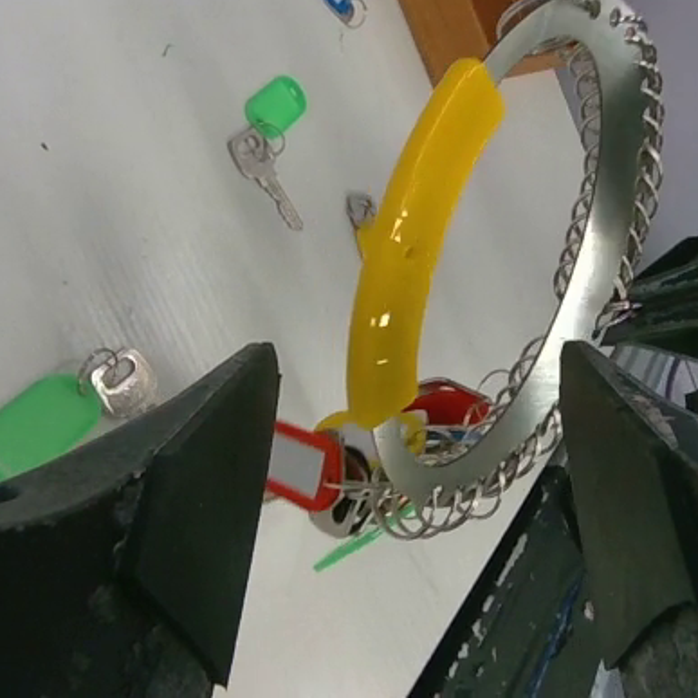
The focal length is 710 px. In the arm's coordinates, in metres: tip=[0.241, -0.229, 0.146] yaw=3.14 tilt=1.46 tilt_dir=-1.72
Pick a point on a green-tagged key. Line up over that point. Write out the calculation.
Green-tagged key: at (47, 419)
Where the gripper would land: (410, 355)
Gap right in the image ≈ -0.012 m
Gap up in the image ≈ 0.008 m (measured in the arm's xy plane; from this camera angle, the point appears below the landing spot)
Image right, in the arm's axes = (cos(yaw), sin(yaw)) = (cos(3.14), sin(3.14)) = (-1.000, 0.002)
Image up, in the arm's axes = (-sin(yaw), cos(yaw)) = (-0.002, -1.000)
Move = gap right * image right + gap up * image up = -0.012 * (-1.000, 0.002) + 0.008 * (-0.002, -1.000) = (0.012, -0.008) m
Goal = tip + move = (0.241, -0.229) + (0.012, -0.008) = (0.253, -0.237) m
Distance to move = sqrt(0.012^2 + (-0.008)^2) = 0.014 m
Lined up already (within 0.02 m)? 0.014 < 0.02, so yes
